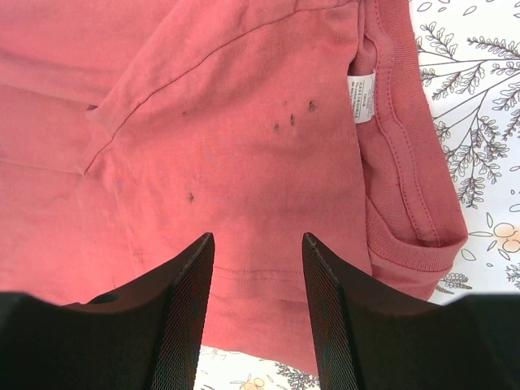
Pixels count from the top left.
Horizontally, is the cloth near column 168, row 122 to the left or right of the gripper in the frame?
Left.
Horizontally speaking, would a leftward step take the gripper toward the white label?
No.
